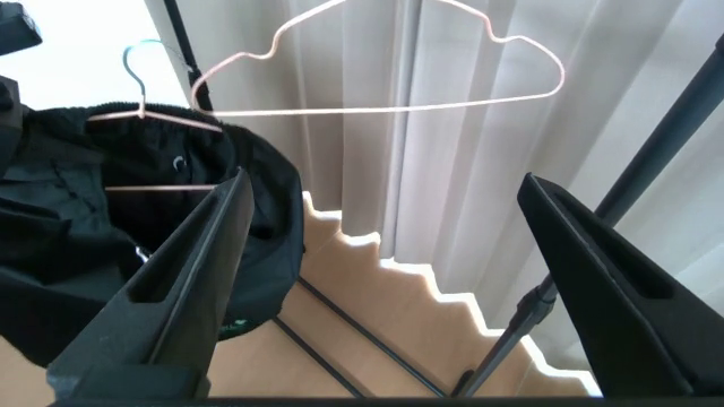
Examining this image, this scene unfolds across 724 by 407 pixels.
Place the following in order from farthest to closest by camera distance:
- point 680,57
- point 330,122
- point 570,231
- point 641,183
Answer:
1. point 330,122
2. point 680,57
3. point 641,183
4. point 570,231

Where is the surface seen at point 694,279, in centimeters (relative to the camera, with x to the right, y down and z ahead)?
(66.3, 15.1, 71.3)

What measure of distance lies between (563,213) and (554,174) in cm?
73.3

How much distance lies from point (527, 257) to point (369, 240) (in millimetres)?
654

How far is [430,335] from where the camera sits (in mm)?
1262

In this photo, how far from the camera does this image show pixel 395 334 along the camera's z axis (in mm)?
1261

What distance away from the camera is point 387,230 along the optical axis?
133.7cm

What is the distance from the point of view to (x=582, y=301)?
0.389 feet

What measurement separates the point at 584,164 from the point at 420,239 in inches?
25.78

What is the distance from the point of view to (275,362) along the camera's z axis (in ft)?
3.897

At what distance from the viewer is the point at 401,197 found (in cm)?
118.8

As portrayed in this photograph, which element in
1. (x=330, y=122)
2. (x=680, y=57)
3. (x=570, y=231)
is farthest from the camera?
(x=330, y=122)

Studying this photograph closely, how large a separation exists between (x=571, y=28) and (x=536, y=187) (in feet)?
1.930

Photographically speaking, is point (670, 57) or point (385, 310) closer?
point (670, 57)

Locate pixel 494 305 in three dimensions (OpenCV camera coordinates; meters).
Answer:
(0.451, 0.341, 1.216)

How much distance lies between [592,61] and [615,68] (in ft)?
0.123

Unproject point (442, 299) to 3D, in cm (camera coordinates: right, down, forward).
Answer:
(30.8, 35.4, 135.5)

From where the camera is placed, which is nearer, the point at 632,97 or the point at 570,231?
the point at 570,231

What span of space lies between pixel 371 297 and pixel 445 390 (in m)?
0.392

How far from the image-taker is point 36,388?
1.171 meters

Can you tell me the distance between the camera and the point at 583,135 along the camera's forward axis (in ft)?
2.240

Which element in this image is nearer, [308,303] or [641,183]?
[641,183]

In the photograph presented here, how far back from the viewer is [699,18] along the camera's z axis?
47.8cm
